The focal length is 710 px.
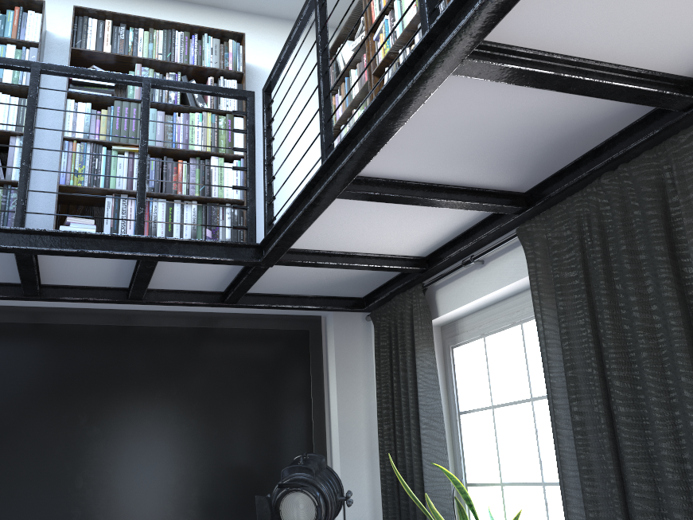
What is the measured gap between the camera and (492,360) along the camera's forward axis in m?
3.43

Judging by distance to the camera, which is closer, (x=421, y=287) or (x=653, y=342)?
(x=653, y=342)

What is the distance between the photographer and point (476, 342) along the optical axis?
3563 millimetres

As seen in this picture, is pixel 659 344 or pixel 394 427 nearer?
pixel 659 344

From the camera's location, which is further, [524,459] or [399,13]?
[399,13]

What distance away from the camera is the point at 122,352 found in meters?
4.00

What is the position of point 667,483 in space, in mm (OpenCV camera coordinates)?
(906, 629, 2046)

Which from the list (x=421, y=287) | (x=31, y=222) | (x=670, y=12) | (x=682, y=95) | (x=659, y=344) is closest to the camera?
(x=670, y=12)

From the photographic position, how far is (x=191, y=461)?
3969mm

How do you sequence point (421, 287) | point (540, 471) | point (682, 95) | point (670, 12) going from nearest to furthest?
point (670, 12) → point (682, 95) → point (540, 471) → point (421, 287)

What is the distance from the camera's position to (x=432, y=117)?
7.20 feet

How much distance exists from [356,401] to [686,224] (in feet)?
8.55

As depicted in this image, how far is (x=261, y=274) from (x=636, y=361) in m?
1.89

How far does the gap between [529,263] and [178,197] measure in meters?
2.08

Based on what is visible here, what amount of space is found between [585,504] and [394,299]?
5.70ft

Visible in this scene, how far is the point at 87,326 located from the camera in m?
3.97

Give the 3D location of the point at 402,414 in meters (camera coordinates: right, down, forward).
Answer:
(0.29, 0.81, 3.76)

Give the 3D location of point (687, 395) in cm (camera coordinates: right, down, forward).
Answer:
(94, 37, 199)

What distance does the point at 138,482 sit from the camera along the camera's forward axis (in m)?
3.84

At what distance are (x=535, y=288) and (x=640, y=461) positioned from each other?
0.76 meters

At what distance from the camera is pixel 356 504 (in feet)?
13.5

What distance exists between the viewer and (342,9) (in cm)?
485

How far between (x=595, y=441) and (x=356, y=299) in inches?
86.8
